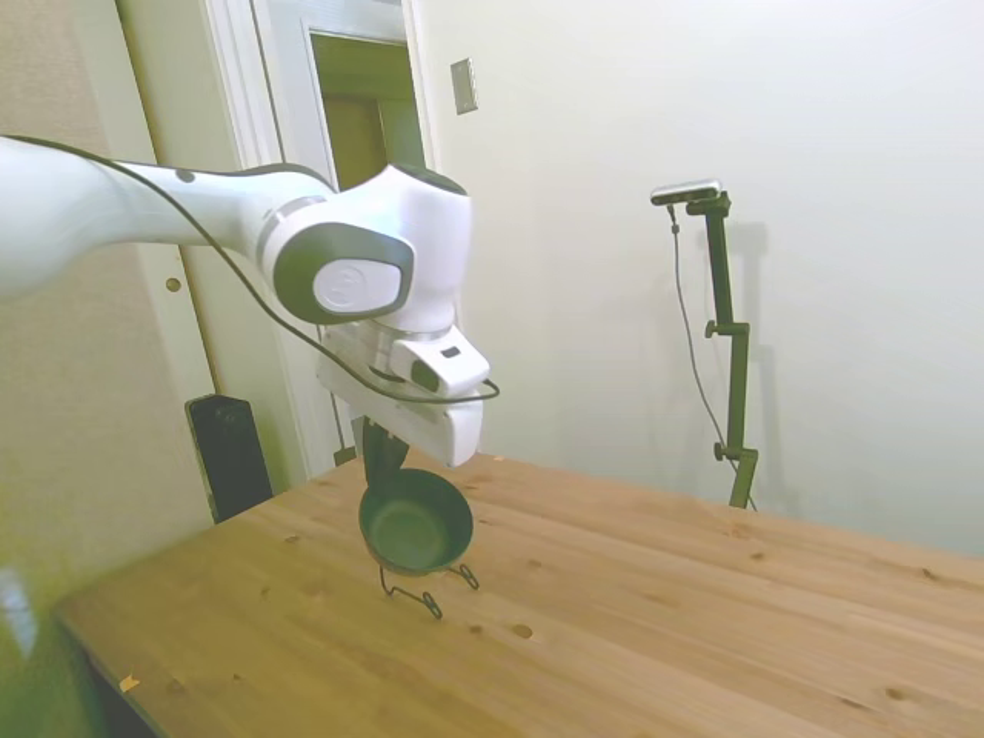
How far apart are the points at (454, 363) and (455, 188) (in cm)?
15.2
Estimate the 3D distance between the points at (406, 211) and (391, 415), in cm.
21.4
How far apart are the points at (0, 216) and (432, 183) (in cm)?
27.7
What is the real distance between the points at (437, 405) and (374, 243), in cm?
16.2
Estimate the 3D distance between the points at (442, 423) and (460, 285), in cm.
12.9
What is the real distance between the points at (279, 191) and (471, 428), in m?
0.263
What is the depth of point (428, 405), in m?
0.574
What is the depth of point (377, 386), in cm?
60.7
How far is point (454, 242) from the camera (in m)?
0.509
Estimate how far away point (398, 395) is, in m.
0.595
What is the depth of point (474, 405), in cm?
56.4
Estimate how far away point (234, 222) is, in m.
0.525
